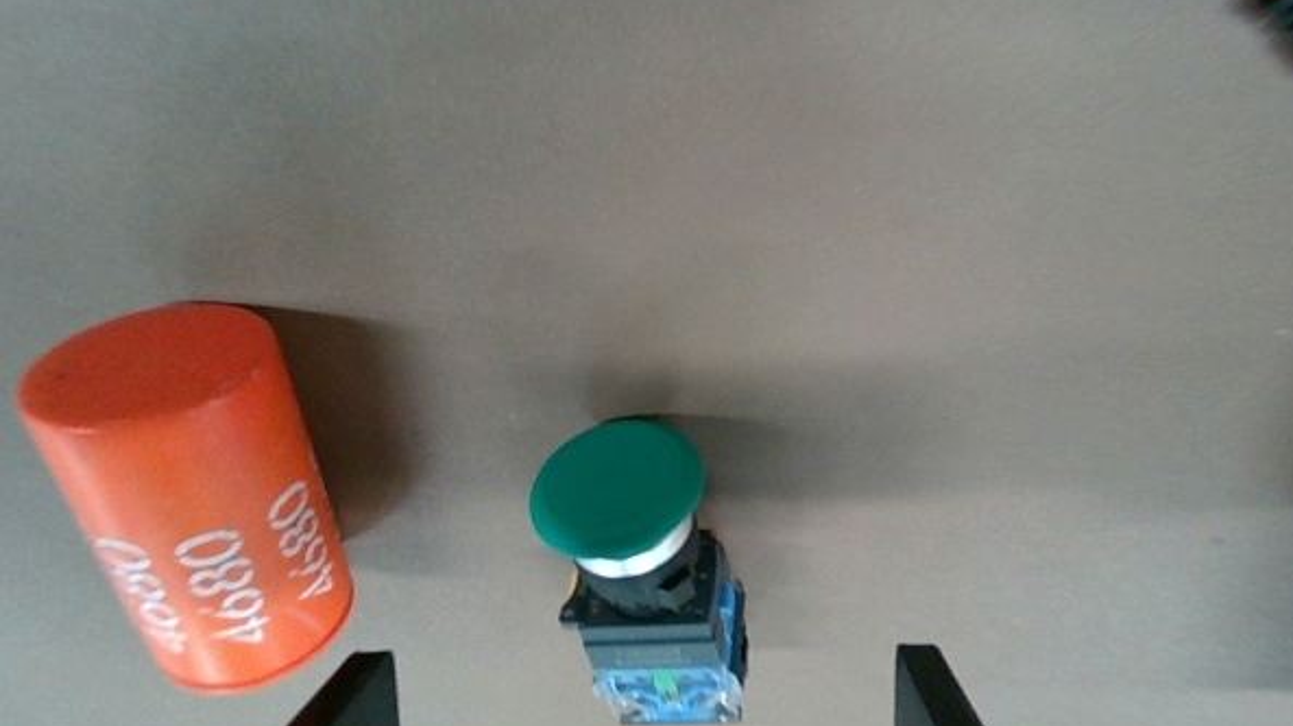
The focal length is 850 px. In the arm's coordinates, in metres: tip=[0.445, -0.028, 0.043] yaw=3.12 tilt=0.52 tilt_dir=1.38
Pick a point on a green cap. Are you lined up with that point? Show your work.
Green cap: at (618, 489)
Going straight down, the gripper lands at: (668, 561)
Error right in the picture ~ -0.011 m
Error up in the picture ~ 0.016 m
Picture right, in the arm's axes = (cos(yaw), sin(yaw)) = (cos(3.12), sin(3.12)) = (-1.000, 0.022)
Picture up, in the arm's axes = (-sin(yaw), cos(yaw)) = (-0.022, -1.000)
Move = error right * picture right + error up * picture up = -0.011 * (-1.000, 0.022) + 0.016 * (-0.022, -1.000) = (0.011, -0.016) m
Goal = tip + move = (0.445, -0.028) + (0.011, -0.016) = (0.456, -0.044) m
Length of the move = sqrt(0.011**2 + (-0.016)**2) = 0.019 m
Lined up (within 0.02 m)? 0.019 < 0.02, so yes
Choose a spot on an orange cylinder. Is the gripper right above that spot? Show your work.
Orange cylinder: at (162, 415)
Going straight down, the gripper lands at: (668, 561)
Error right in the picture ~ -0.096 m
Error up in the picture ~ 0.044 m
Picture right, in the arm's axes = (cos(yaw), sin(yaw)) = (cos(3.12), sin(3.12)) = (-1.000, 0.022)
Picture up, in the arm's axes = (-sin(yaw), cos(yaw)) = (-0.022, -1.000)
Move = error right * picture right + error up * picture up = -0.096 * (-1.000, 0.022) + 0.044 * (-0.022, -1.000) = (0.095, -0.046) m
Goal = tip + move = (0.445, -0.028) + (0.095, -0.046) = (0.540, -0.074) m
Length of the move = sqrt(0.095**2 + (-0.046)**2) = 0.106 m
Lined up (within 0.02 m)? 0.106 >= 0.02, so no
